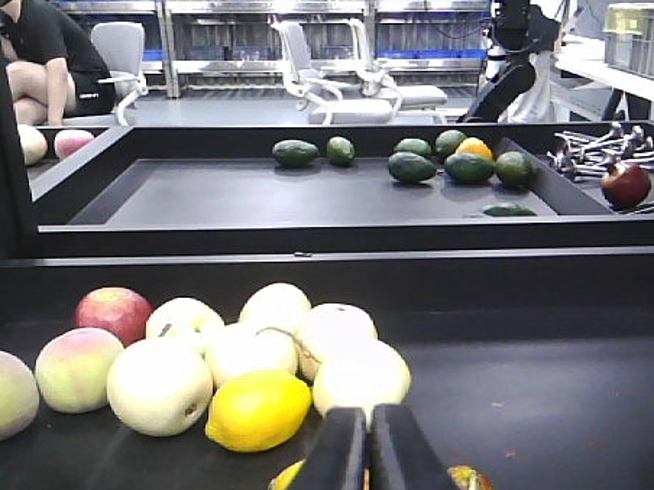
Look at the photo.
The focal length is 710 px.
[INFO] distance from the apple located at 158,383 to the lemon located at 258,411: 9 cm.
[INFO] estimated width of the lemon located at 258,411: 8 cm.
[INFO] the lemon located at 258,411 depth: 58 cm.
